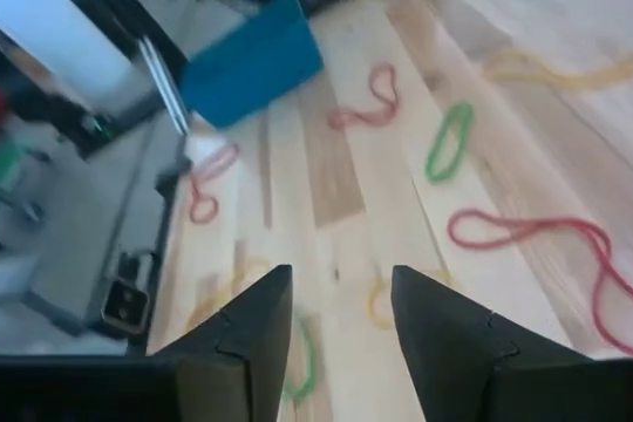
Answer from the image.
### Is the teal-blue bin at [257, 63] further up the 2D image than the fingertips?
yes

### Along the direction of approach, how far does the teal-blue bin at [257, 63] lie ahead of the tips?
0.391 m

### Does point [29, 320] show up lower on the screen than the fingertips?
yes

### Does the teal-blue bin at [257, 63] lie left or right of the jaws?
left

